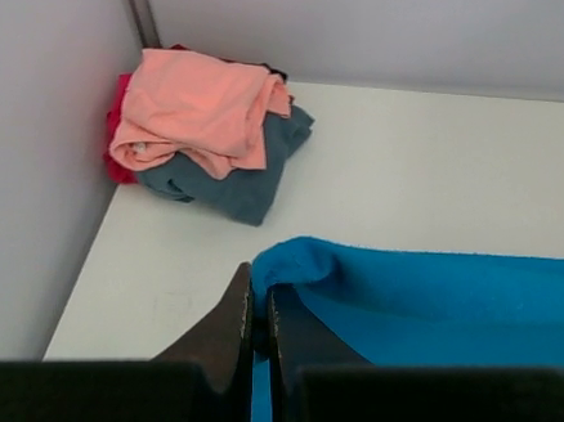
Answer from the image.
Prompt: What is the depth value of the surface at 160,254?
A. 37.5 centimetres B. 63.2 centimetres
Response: B. 63.2 centimetres

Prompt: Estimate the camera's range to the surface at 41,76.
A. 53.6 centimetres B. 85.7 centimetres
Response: A. 53.6 centimetres

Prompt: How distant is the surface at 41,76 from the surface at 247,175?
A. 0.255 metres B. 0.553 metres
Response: A. 0.255 metres

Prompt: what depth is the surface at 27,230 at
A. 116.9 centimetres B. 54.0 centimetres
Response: B. 54.0 centimetres

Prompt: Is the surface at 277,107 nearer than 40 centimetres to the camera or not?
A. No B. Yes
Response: A. No

